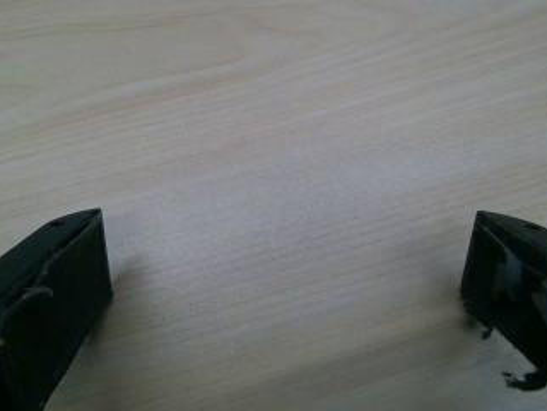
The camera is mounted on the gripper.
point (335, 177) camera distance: 0.116 m.
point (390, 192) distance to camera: 0.115 m.
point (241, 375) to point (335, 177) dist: 0.063 m.
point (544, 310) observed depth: 0.068 m.
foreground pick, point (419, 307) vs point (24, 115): Point (419, 307).
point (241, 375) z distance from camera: 0.091 m.
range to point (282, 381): 0.091 m.
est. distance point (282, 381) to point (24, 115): 0.117 m.
